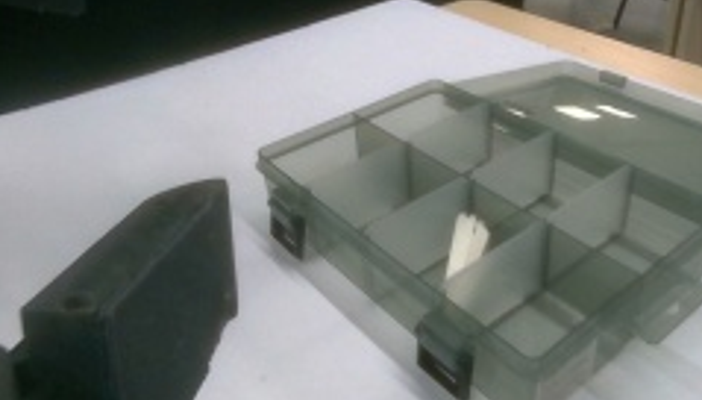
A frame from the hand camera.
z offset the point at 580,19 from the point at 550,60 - 184.5 cm
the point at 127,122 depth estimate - 48.0 cm
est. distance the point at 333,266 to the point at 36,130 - 27.8 cm
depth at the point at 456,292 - 25.0 cm
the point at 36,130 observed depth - 47.8 cm
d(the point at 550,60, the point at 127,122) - 33.1 cm
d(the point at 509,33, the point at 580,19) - 201.9 cm
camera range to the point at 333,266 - 32.1 cm
